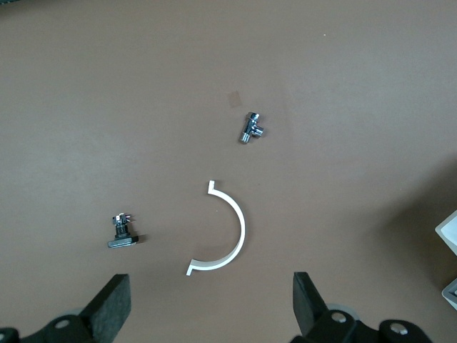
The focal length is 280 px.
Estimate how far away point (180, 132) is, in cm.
55.8
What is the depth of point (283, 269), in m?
0.563
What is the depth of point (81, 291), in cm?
58.0
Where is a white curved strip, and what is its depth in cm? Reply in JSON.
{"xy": [197, 264], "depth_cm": 55.9}
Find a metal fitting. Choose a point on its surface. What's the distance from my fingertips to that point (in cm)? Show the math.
Where the fingertips would meet: at (213, 279), depth ≈ 16.4 cm
Metal fitting: at (251, 130), depth ≈ 53.6 cm
Forward = object depth − fingertip depth = 53.6 − 16.4 = 37.2 cm
Right of the fingertips ≈ 5.1 cm
Down from the fingertips ≈ -14.8 cm
Straight-line distance = √(forward² + right² + down²) = √(37.2² + 5.1² + (-14.8)²) = 40.4 cm
